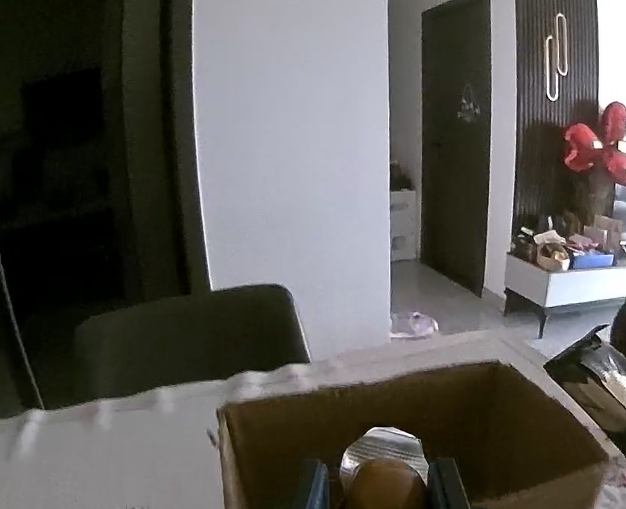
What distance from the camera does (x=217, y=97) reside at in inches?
50.13

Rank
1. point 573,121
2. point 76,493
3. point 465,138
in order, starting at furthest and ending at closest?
point 465,138 → point 573,121 → point 76,493

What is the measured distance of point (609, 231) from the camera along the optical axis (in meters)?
2.369

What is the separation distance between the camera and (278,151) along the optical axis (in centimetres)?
135.9

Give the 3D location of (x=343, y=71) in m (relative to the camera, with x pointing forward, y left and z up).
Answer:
(1.350, -0.076, 0.574)

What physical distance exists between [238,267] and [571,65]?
2315 millimetres

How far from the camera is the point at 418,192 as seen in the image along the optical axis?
363.9 centimetres

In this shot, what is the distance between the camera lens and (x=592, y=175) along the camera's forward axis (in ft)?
7.840

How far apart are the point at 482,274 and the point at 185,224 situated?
2181 millimetres

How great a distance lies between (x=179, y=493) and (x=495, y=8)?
9.531 ft

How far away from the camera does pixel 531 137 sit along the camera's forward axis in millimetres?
2394

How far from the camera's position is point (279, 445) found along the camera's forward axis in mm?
323

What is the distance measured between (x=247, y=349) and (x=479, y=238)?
253.1cm

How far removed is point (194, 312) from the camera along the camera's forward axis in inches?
27.14

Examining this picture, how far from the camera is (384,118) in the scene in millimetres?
1421

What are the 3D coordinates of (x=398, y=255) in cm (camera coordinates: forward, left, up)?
(370.7, -69.1, -0.6)

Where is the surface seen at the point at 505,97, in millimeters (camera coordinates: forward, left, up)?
(2438, -1080, 975)

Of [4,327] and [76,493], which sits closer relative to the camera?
[76,493]

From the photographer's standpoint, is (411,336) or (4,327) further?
(411,336)

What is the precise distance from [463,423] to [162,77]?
52.11 inches

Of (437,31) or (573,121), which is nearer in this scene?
(573,121)

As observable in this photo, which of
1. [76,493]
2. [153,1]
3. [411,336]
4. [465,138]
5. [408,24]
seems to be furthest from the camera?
[408,24]

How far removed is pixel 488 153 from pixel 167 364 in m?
2.588
